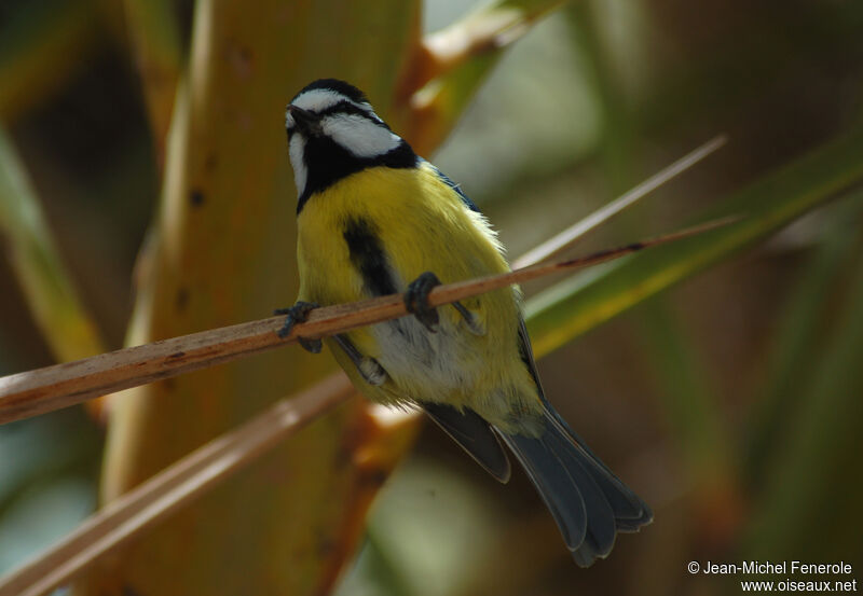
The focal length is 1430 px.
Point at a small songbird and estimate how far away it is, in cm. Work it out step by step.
Position in the image: (433, 346)
Edges: (290, 105), (605, 553)
Size in pixels = √((605 − 290)² + (553 − 105)²) = 548 px
Physical size ≈ 11.0 cm
Distance from the camera = focal length × physical size / size in pixels = 1430 × 11.0 / 548 = 28.7 cm
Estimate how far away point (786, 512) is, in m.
0.314
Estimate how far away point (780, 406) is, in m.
0.339
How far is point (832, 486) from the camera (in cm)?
31.7
